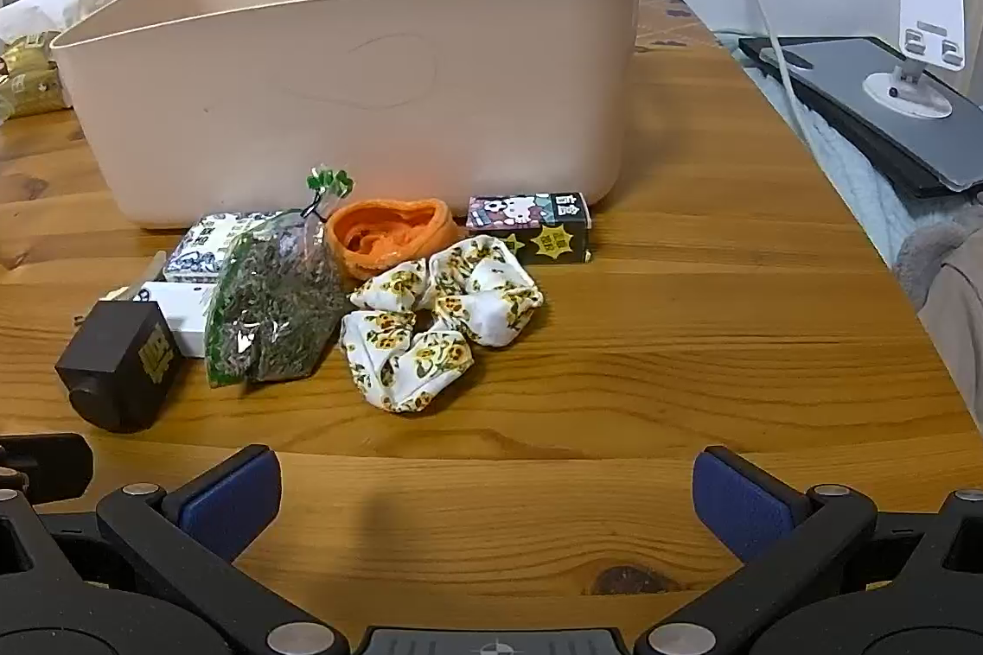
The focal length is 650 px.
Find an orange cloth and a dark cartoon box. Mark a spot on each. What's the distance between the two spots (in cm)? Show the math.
Orange cloth: at (372, 236), depth ≈ 28.1 cm
Dark cartoon box: at (545, 228), depth ≈ 27.1 cm
Difference across the image ≈ 7.5 cm
Depth difference = 28.1 - 27.1 = 1.0 cm
Distance = √(difference across the image² + depth difference²) = √(7.5² + 1.0²) = 7.6 cm
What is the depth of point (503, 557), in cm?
17.9
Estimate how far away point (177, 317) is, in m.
0.245
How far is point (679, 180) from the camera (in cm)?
33.7
